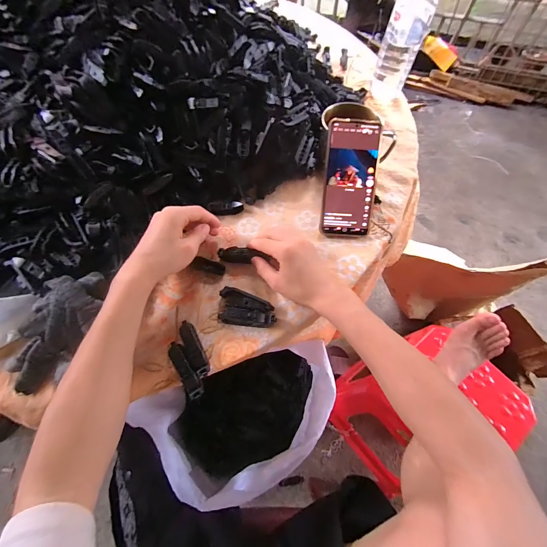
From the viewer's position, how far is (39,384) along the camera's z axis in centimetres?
32.0

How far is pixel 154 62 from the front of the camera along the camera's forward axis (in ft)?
1.285

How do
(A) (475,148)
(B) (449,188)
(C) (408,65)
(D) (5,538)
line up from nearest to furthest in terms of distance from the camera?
(D) (5,538), (C) (408,65), (B) (449,188), (A) (475,148)

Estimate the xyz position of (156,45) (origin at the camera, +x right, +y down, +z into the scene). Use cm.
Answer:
(-16.2, -31.7, 38.9)

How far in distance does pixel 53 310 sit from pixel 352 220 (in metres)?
0.411

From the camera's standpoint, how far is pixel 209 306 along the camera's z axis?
383 mm

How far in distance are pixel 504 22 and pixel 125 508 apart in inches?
102.89

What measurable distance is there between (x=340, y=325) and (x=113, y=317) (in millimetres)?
258

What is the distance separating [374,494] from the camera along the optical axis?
45.4 cm

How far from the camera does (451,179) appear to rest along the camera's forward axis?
4.374 feet

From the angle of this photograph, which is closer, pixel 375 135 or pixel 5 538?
pixel 5 538

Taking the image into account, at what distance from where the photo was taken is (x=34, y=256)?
35.6 centimetres

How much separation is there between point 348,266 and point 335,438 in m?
0.767

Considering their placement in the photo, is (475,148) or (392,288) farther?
(475,148)

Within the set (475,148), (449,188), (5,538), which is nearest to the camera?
(5,538)

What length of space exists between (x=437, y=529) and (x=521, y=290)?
133.9cm

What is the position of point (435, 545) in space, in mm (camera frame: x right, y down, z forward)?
(148, 249, 256)

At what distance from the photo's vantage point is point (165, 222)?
0.342 m

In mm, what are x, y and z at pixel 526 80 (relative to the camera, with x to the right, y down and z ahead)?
(1549, -1182, 1714)

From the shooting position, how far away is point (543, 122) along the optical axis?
1591 mm

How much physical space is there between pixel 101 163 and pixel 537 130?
2222 millimetres

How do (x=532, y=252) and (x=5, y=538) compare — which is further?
(x=532, y=252)

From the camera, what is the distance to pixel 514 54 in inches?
65.31
